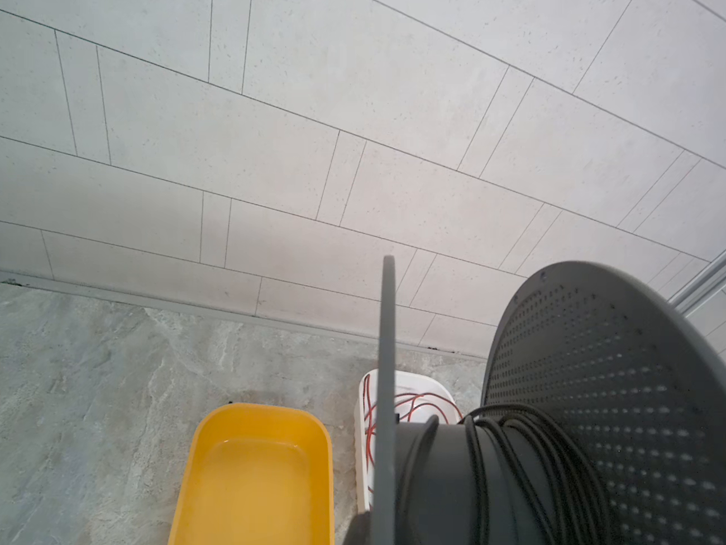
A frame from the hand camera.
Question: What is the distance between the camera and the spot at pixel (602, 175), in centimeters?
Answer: Looks like 57.3 cm.

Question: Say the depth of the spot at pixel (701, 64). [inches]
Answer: The camera is 19.2 in from the spot at pixel (701, 64).

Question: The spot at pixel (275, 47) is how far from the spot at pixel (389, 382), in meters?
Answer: Roughly 0.466 m in a straight line.

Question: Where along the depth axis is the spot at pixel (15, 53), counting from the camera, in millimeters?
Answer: Maybe 438 mm.

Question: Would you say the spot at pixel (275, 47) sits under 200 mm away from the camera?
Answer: no

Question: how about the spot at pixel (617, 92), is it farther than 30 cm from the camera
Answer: yes

